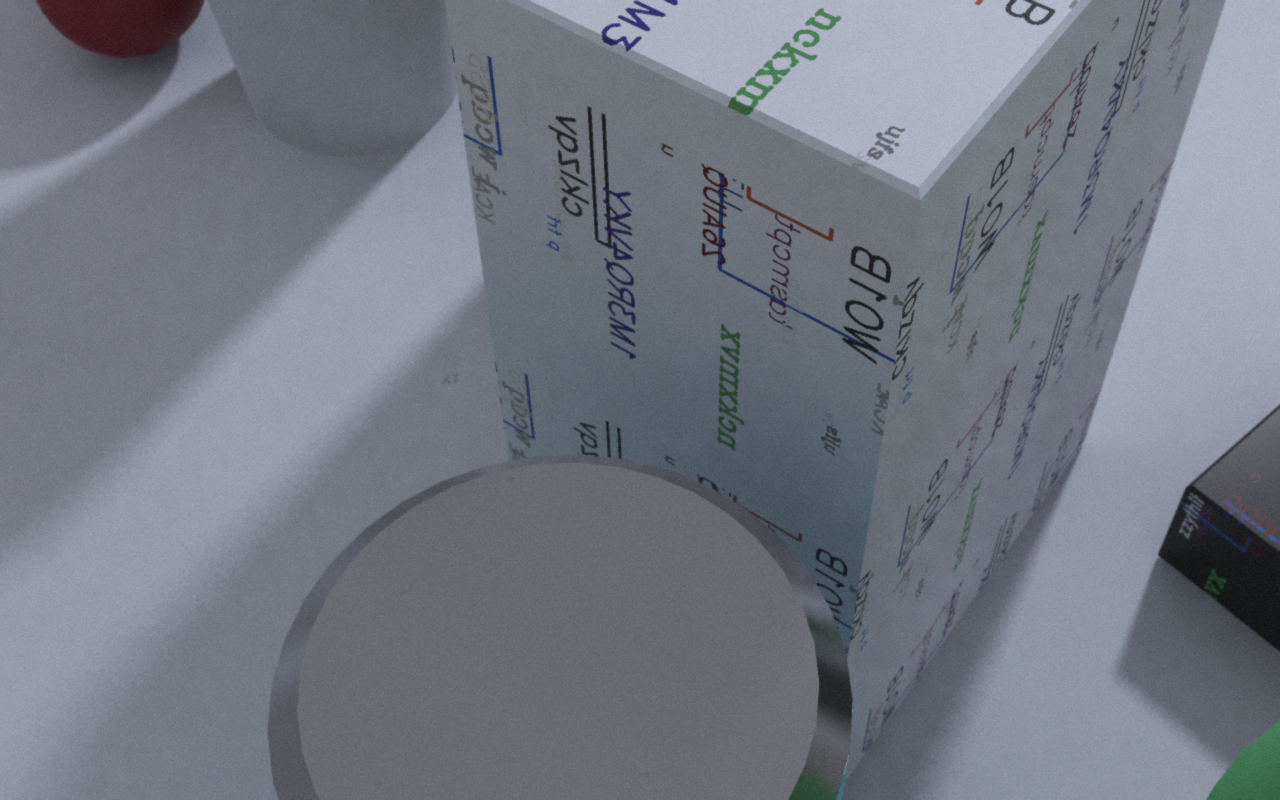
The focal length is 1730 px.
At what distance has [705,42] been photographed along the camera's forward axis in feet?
0.65

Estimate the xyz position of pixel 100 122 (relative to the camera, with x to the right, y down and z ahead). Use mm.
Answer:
(-132, -68, 423)

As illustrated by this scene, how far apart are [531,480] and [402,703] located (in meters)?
0.03

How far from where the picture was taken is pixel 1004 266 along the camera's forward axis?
0.23 metres

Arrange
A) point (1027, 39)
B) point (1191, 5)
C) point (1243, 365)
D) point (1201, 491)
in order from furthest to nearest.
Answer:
point (1243, 365) → point (1201, 491) → point (1191, 5) → point (1027, 39)

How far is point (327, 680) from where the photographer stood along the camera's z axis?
0.634 feet

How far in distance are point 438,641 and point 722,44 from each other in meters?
0.07

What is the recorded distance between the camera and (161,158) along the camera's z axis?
415 mm

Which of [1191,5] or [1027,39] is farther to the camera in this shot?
[1191,5]

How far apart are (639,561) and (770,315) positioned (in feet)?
0.12

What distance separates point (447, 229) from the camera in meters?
0.40

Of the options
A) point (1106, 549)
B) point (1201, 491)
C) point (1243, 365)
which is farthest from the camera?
point (1243, 365)

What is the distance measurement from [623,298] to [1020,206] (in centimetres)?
5.4

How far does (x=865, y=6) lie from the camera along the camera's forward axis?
7.94 inches

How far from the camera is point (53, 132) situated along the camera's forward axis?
0.42 m

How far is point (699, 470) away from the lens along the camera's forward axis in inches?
9.97

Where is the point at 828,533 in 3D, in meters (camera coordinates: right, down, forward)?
(0.026, 0.019, 0.243)

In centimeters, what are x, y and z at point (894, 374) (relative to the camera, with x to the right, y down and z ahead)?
(3.1, -0.3, 20.9)

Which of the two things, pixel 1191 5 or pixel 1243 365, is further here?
pixel 1243 365

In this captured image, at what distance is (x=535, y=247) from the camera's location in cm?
23.9

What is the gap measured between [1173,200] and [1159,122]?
0.14 m

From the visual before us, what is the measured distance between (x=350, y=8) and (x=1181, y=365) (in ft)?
0.64

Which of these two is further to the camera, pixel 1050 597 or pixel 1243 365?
pixel 1243 365
